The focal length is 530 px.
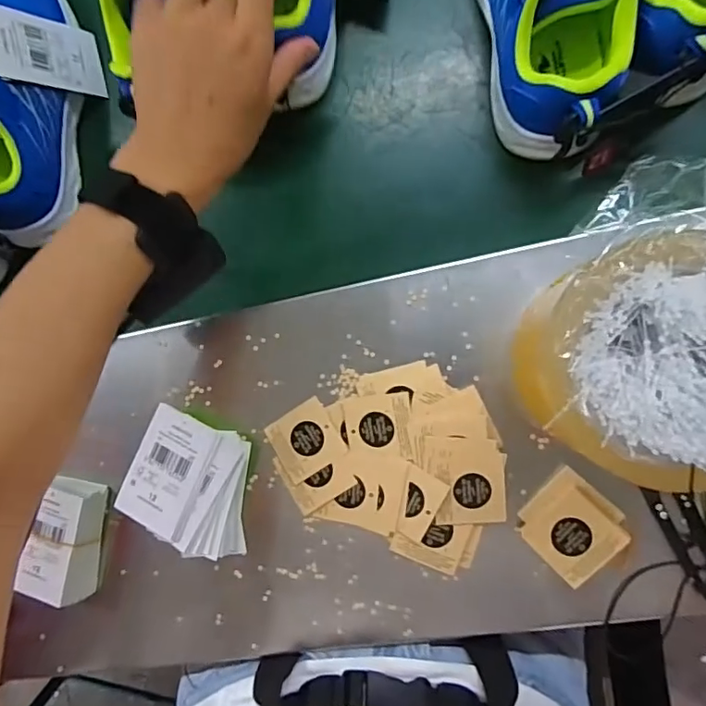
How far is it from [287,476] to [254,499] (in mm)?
31

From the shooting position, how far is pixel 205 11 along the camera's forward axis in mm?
279

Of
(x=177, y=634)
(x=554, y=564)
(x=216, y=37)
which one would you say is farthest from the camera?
(x=177, y=634)

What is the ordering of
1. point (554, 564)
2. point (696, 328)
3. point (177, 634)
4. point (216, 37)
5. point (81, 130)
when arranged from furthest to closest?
point (81, 130) > point (177, 634) > point (554, 564) > point (216, 37) > point (696, 328)

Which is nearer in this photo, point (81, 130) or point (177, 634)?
point (177, 634)

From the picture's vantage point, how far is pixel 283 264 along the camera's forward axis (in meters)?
0.385

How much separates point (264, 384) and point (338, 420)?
5.7 cm

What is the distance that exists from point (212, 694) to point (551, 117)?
17.26 inches

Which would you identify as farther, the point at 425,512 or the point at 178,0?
the point at 425,512

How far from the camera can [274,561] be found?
0.358 meters

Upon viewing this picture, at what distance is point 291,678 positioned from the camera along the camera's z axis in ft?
1.124

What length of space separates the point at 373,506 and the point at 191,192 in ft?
0.723

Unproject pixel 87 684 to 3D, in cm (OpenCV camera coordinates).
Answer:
(-60.2, 75.0, 114.1)

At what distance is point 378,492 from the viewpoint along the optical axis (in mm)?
340

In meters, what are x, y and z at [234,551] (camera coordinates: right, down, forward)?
(-0.082, 0.137, 0.355)

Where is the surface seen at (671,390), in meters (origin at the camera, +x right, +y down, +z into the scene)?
(0.119, 0.015, 0.205)

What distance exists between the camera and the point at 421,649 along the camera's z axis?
13.86 inches

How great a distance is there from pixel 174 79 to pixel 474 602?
0.458 m

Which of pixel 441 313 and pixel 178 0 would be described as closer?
pixel 178 0

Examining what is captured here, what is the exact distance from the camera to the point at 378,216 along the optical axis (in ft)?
1.269

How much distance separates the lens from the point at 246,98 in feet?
0.930

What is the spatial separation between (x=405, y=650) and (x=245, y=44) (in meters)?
0.378

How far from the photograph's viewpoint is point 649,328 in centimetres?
20.6
